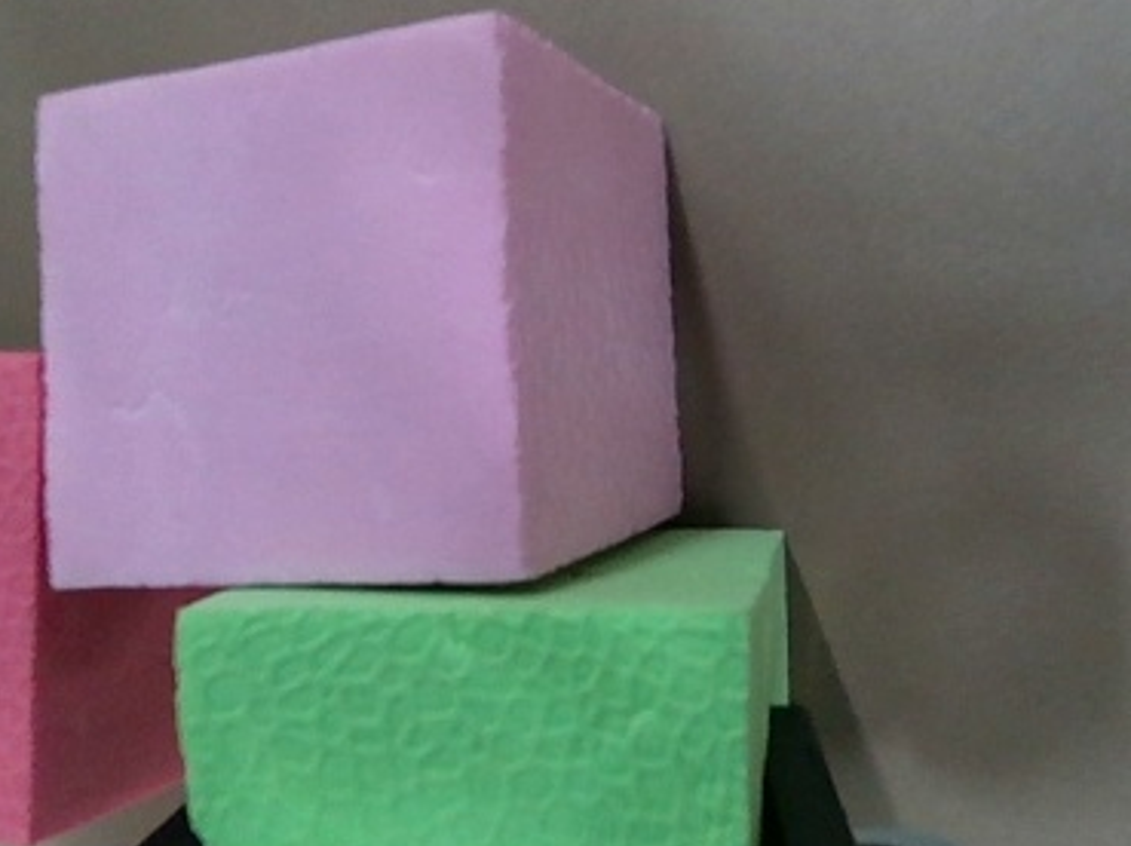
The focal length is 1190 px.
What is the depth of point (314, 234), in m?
0.123
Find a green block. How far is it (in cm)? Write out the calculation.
Position in the image: (476, 804)
Endpoints: (191, 793), (758, 793)
Span in pixels = 758 − 191 = 567 px
Physical span ≈ 5.7 cm
Depth = focal length × physical span / span in pixels = 1190 × 5.7 / 567 = 12.0 cm
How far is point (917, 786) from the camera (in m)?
0.160
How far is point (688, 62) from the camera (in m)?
0.176
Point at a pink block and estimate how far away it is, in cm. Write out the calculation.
Position in the image: (363, 283)
Endpoints: (351, 41), (365, 580)
Span in pixels = √((365 − 351)² + (580 − 41)²) = 539 px
Physical span ≈ 5.5 cm
Depth = focal length × physical span / span in pixels = 1190 × 5.5 / 539 = 12.1 cm
